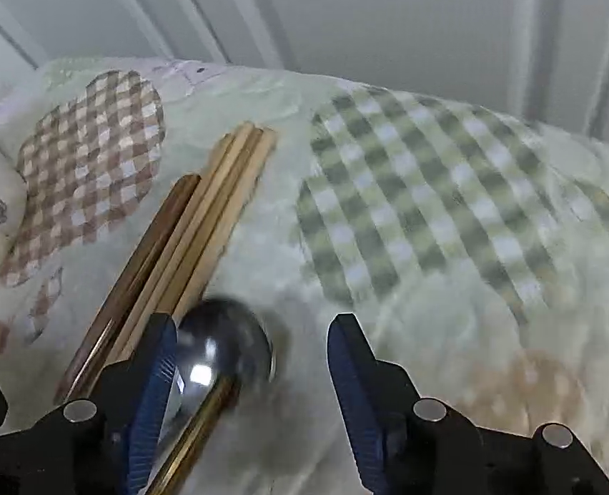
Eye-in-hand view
**Question:** Is the spot at (x=492, y=150) less than 20 centimetres from the camera? (Y/N)
**Answer:** Y.

**Question:** From where this photo was taken, how far away is the spot at (x=339, y=101)?
**Answer:** Approx. 18.4 centimetres.

**Question:** How far away from the viewer does the spot at (x=307, y=54) sit?
**Answer:** Approx. 46.1 centimetres.

**Question:** Next, the distance between the spot at (x=241, y=169) and the spot at (x=339, y=101).
**Answer:** Approx. 5.2 centimetres.

**Question:** If I'm looking through this camera, how far away is the spot at (x=241, y=169)?
**Answer:** Approx. 18.0 centimetres.

**Question:** Give the depth of the spot at (x=525, y=149) relative to the camera.
**Answer:** Approx. 15.0 centimetres.

**Question:** Quick one: depth of the spot at (x=206, y=293)?
**Answer:** Approx. 16.4 centimetres.

